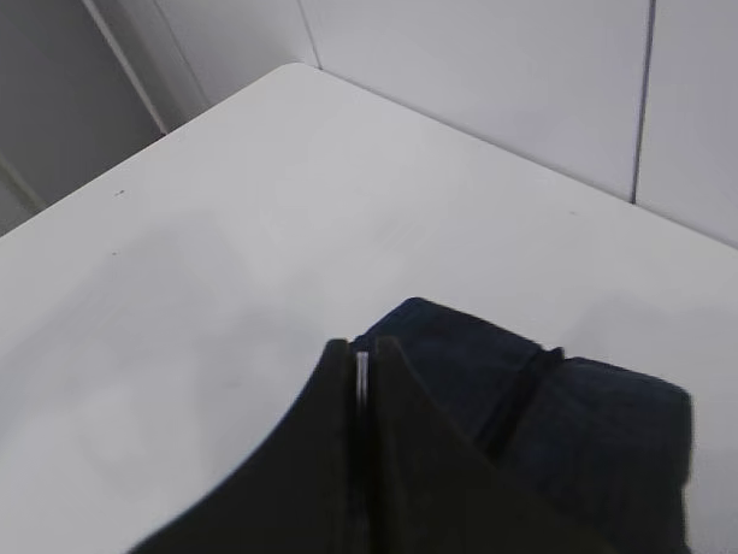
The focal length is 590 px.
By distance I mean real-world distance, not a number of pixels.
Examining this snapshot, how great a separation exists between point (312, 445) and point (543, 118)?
18.07 inches

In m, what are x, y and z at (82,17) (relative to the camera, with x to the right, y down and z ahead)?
(-0.549, -0.498, 1.119)

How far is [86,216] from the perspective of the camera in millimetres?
662

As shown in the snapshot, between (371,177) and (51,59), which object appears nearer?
(371,177)

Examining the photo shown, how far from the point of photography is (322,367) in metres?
0.103

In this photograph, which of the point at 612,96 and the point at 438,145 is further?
the point at 438,145

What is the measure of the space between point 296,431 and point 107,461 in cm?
40.1

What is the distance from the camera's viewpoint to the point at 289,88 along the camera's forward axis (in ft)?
2.425

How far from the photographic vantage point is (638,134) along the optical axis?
0.423 meters

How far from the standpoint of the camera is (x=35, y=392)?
0.494 meters

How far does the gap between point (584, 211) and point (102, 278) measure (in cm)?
44.7

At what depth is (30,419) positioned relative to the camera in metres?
0.475

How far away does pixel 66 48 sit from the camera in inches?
44.15

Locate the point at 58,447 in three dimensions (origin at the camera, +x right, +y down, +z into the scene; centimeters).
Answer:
(-23.2, 12.7, 44.8)

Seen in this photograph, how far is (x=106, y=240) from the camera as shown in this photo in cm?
62.1

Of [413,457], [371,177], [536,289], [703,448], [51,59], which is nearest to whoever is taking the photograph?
[413,457]

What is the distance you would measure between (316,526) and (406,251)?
1.442 feet

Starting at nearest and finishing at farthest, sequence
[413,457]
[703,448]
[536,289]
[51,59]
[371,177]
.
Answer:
1. [413,457]
2. [703,448]
3. [536,289]
4. [371,177]
5. [51,59]

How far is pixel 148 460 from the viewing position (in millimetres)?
419

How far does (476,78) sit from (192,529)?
512 mm

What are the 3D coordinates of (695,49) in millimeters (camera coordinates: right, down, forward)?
(197, -137, 355)

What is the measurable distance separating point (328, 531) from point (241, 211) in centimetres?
55.6

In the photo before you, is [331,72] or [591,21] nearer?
[591,21]
